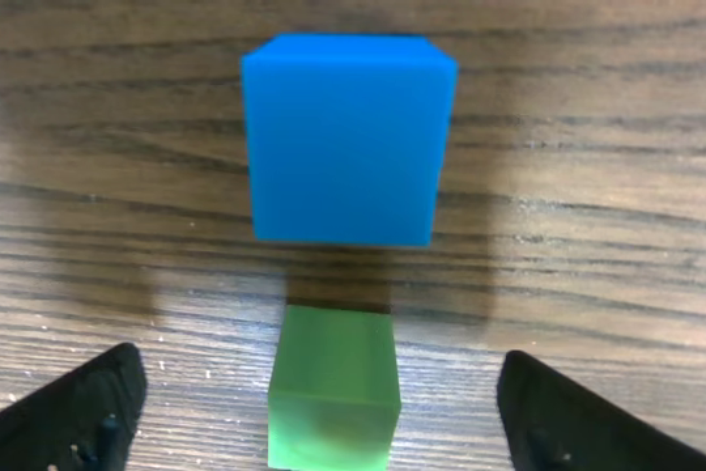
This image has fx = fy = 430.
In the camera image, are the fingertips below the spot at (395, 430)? no
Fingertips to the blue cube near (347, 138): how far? 62 millimetres
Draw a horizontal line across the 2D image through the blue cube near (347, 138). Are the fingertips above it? no
